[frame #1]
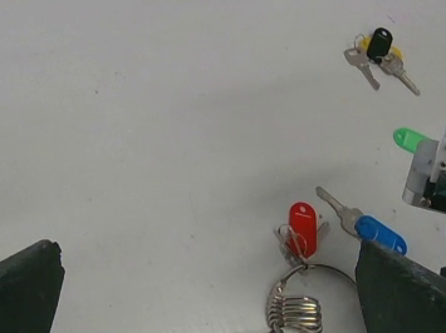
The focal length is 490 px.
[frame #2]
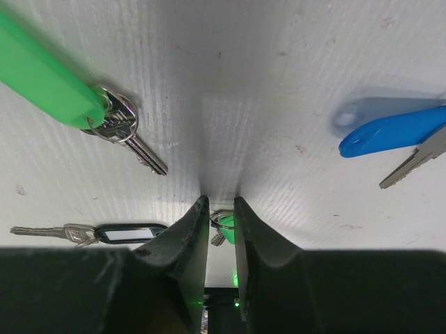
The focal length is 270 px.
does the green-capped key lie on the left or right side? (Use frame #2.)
left

